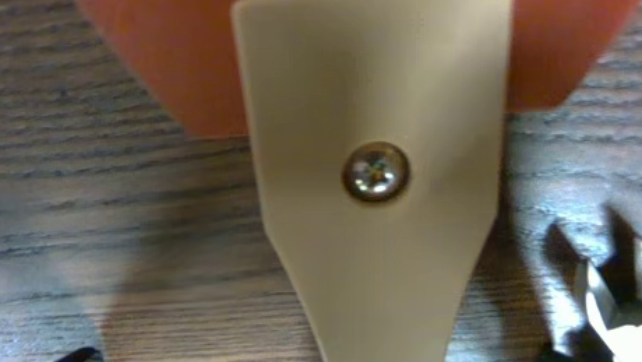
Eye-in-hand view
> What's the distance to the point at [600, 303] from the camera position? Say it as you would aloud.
eight centimetres
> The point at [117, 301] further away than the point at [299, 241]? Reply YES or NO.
YES
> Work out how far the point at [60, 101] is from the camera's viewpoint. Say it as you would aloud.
eight centimetres
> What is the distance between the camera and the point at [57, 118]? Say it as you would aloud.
eight centimetres
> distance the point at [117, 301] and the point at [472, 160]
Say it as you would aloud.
seven centimetres
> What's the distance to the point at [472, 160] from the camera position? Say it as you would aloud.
six centimetres
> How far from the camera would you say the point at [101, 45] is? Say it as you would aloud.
eight centimetres
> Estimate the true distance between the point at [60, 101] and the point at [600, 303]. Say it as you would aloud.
ten centimetres
